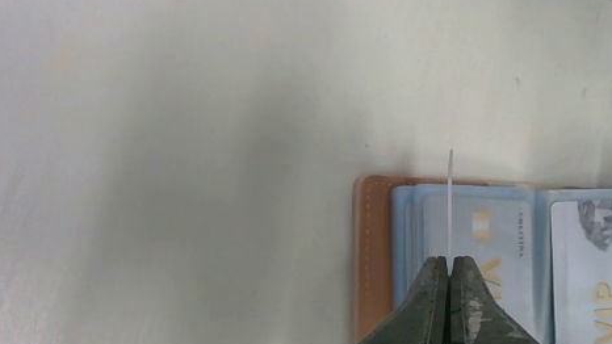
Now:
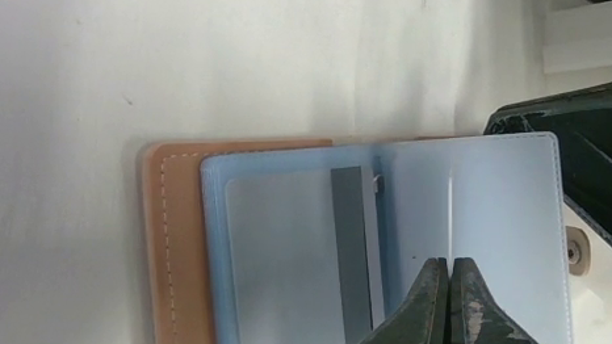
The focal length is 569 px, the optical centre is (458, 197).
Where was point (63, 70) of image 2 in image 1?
[331, 123]
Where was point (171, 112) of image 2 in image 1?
[388, 155]
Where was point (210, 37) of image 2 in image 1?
[419, 108]
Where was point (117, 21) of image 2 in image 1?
[364, 95]
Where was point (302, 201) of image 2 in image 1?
[469, 228]
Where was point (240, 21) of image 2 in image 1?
[440, 99]
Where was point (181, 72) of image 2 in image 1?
[398, 130]
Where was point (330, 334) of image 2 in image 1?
hidden
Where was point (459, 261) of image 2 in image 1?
on the gripper
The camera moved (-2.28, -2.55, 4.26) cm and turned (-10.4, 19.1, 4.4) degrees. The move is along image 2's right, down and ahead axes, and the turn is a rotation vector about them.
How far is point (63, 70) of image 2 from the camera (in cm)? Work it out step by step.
Match in image 1: (331, 123)
Lens distortion: small
With the camera's turn undone = (331, 123) rotated by (10.4, -19.1, -4.4) degrees = (84, 14)
Parallax in y = 14 - 70 = -56 px
Pixels from centre = 14 - 197 = -183 px
Depth = (focal length * move down - pixels from centre * move ahead) / parallax = (569 * (-2.55) - (-183) * 4.26) / (-56) = (-1450.95 - (-779.58)) / (-56) = -671.37 / (-56) = 12.0 cm
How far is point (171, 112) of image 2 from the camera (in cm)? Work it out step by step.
Match in image 1: (388, 155)
Lens distortion: small
With the camera's turn undone = (388, 155) rotated by (10.4, -19.1, -4.4) degrees = (165, 52)
Parallax in y = 52 - 112 = -60 px
Pixels from centre = 52 - 197 = -145 px
Depth = (focal length * move down - pixels from centre * move ahead) / parallax = (569 * (-2.55) - (-145) * 4.26) / (-60) = (-1450.95 - (-617.7)) / (-60) = -833.25 / (-60) = 13.9 cm
